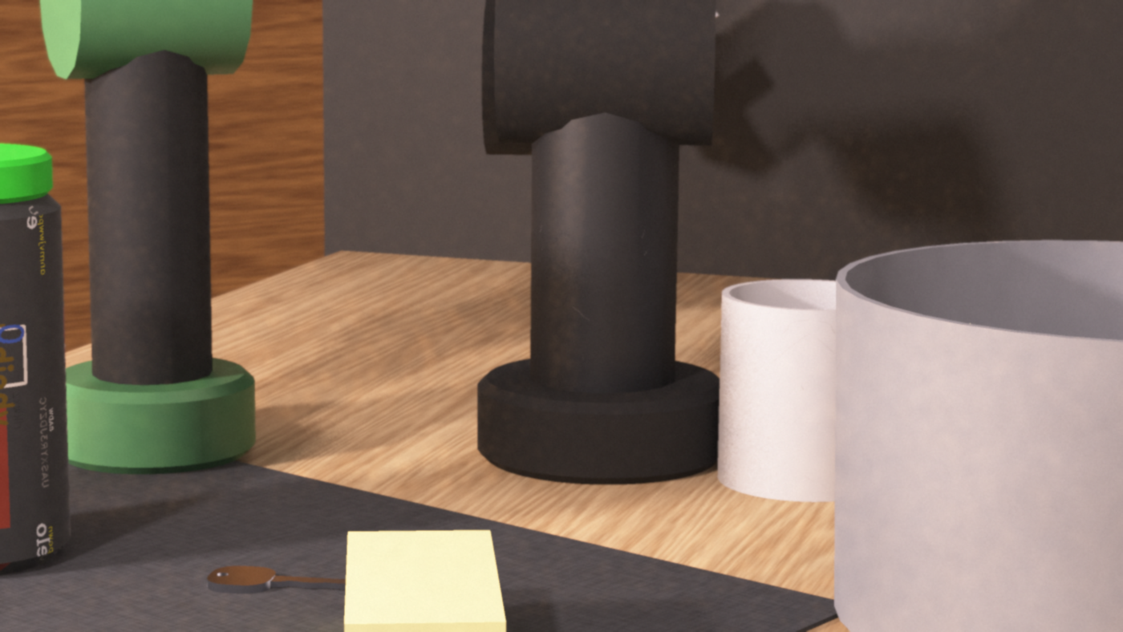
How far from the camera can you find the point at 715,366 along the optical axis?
1.240m

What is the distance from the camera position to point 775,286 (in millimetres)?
1031

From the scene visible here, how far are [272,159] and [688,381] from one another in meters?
3.850

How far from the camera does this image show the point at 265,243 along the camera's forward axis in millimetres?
4840

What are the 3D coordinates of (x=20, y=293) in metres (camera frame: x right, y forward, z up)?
(-0.190, 0.843, 0.008)

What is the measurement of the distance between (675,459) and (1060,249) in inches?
7.58

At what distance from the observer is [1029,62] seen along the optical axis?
143.0cm

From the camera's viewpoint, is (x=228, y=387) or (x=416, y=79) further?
(x=416, y=79)

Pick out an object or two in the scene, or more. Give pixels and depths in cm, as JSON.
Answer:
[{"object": "block", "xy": [422, 582], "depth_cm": 75.3}]

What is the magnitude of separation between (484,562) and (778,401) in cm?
23.3

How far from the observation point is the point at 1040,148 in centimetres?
143.7

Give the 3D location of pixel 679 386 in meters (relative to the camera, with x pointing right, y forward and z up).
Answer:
(0.050, 1.027, -0.030)

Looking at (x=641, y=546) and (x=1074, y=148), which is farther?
(x=1074, y=148)

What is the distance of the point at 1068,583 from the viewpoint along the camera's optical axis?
28.85 inches

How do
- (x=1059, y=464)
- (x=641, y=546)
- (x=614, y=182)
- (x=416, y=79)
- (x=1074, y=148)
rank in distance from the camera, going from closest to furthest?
1. (x=1059, y=464)
2. (x=641, y=546)
3. (x=614, y=182)
4. (x=1074, y=148)
5. (x=416, y=79)

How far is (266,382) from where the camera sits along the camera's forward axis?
1.191 m

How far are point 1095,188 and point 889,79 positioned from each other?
13.9cm

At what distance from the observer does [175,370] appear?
3.326 ft
